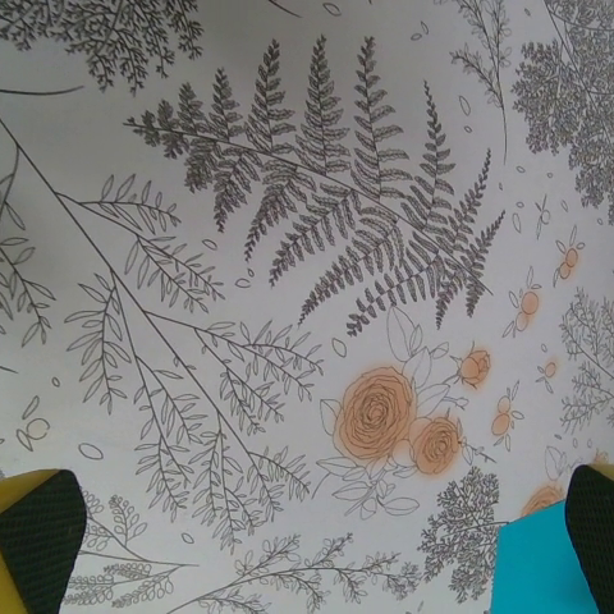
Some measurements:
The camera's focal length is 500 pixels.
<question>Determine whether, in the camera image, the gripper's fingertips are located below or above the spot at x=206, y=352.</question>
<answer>Below.</answer>
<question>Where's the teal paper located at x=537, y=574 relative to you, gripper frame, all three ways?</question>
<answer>Right 127 mm, down 191 mm, forward 120 mm.</answer>
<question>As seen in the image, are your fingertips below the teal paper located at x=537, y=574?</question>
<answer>No.</answer>
